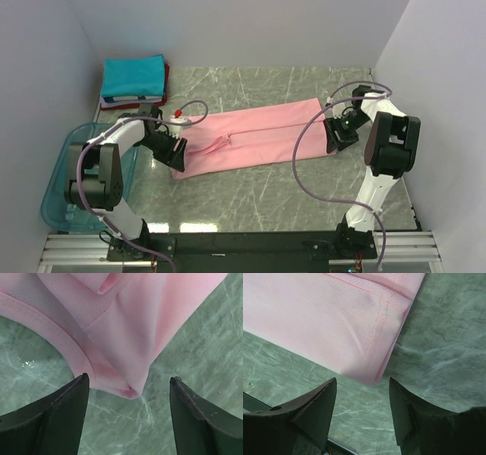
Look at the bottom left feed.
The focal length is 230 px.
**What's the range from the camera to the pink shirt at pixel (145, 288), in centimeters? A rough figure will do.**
14 centimeters.

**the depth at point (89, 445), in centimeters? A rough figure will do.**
22 centimeters.

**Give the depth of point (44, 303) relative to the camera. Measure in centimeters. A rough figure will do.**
15 centimeters.

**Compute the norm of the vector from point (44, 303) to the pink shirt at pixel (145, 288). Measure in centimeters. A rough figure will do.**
6 centimeters.

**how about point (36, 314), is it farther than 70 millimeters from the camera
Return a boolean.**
True

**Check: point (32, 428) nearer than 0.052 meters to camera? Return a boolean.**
False

